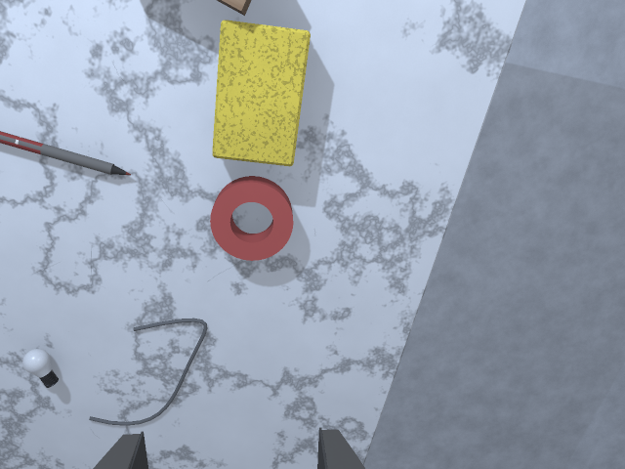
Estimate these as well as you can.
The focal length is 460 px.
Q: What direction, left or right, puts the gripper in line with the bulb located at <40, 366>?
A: Left
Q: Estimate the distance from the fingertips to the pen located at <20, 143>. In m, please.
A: Roughly 0.291 meters
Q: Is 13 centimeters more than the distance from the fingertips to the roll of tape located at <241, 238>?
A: Nope
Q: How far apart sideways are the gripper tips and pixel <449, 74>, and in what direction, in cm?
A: 14.0 centimeters to the right
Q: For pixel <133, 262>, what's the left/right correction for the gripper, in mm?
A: 98 millimeters to the left
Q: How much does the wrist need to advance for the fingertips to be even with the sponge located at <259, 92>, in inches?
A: Roughly 8.4 inches
